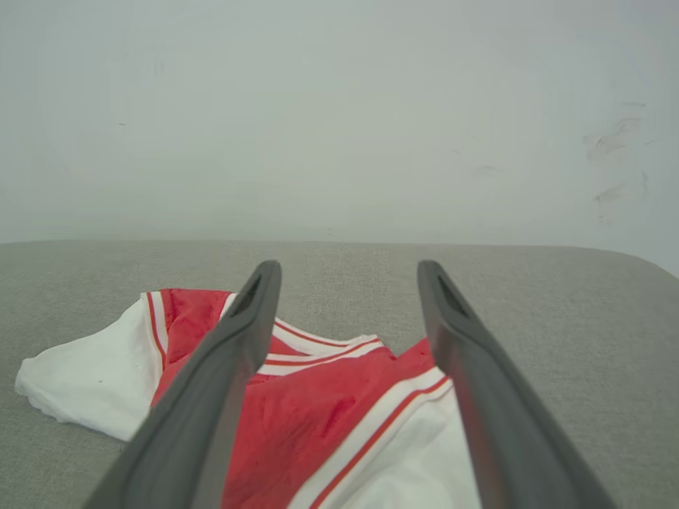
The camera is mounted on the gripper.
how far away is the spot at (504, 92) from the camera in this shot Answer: 522 mm.
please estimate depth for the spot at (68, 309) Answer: 377 mm.
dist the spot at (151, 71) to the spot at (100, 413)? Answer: 574 mm.
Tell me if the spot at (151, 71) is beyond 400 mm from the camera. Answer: Yes.
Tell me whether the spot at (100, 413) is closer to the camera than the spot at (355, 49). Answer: Yes.
